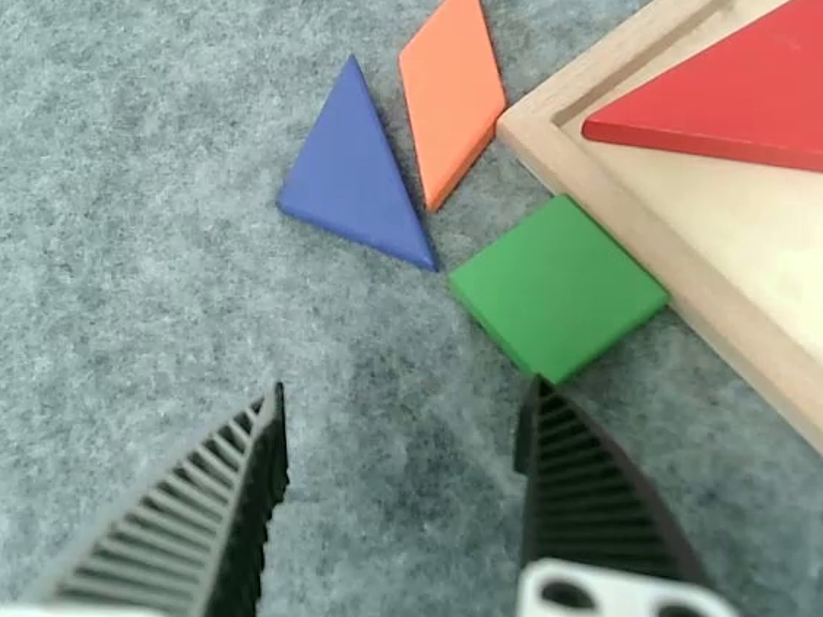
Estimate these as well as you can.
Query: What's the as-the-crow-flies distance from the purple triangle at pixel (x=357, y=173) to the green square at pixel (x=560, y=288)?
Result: About 2.3 in.
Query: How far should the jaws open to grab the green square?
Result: About 1.4 in.
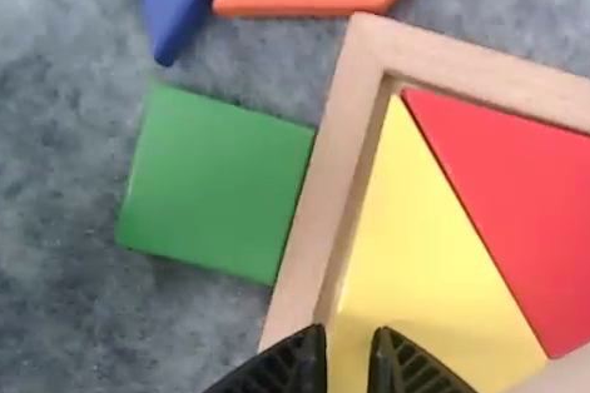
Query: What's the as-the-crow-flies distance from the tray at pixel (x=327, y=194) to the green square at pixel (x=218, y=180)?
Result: About 0.9 in.
